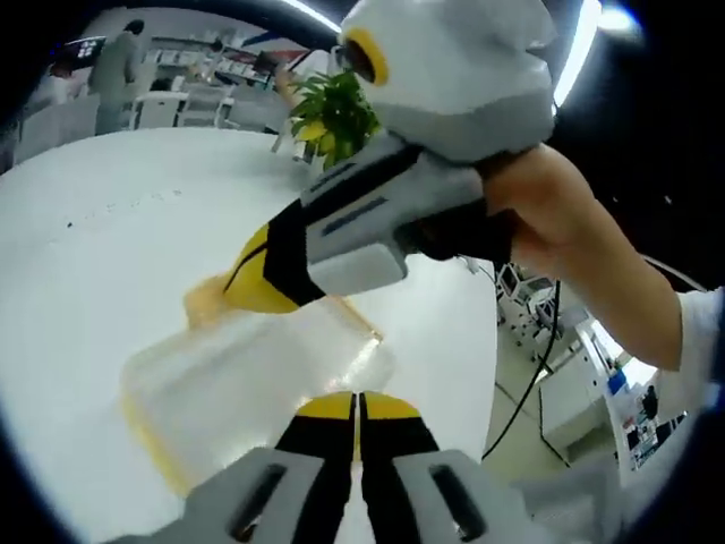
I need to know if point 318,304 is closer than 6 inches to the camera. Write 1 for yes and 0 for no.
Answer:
0
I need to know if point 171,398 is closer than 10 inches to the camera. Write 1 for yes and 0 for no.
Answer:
1
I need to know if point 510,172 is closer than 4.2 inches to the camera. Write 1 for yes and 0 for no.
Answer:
1
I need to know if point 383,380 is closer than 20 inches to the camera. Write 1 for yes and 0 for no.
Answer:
1
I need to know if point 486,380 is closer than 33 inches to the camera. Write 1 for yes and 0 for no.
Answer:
1
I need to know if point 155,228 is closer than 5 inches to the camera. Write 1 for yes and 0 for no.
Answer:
0
